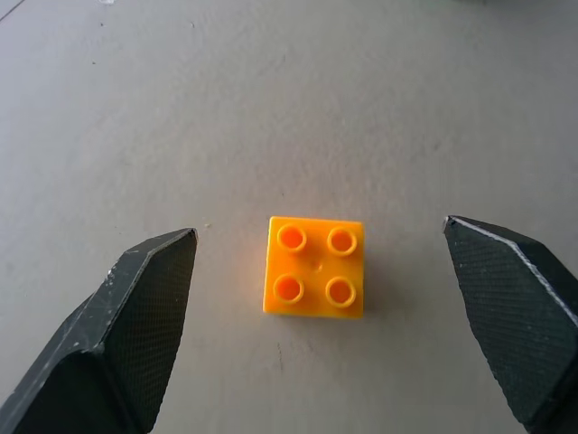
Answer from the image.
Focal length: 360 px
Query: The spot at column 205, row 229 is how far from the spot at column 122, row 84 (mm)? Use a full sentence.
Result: The spot at column 205, row 229 lies at a distance from the spot at column 122, row 84 of about 91 millimetres.
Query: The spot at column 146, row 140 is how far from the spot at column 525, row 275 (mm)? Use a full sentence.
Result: The spot at column 146, row 140 lies at a distance from the spot at column 525, row 275 of about 159 millimetres.
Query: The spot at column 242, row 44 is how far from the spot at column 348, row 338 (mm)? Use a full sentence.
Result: The spot at column 242, row 44 lies at a distance from the spot at column 348, row 338 of about 152 millimetres.
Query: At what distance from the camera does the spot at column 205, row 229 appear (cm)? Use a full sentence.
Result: The spot at column 205, row 229 appears at a camera distance of 15.4 centimetres.
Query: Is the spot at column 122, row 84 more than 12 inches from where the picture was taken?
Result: No.
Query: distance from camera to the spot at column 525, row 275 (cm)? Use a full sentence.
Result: The distance between the lens and the spot at column 525, row 275 is 6.8 centimetres.
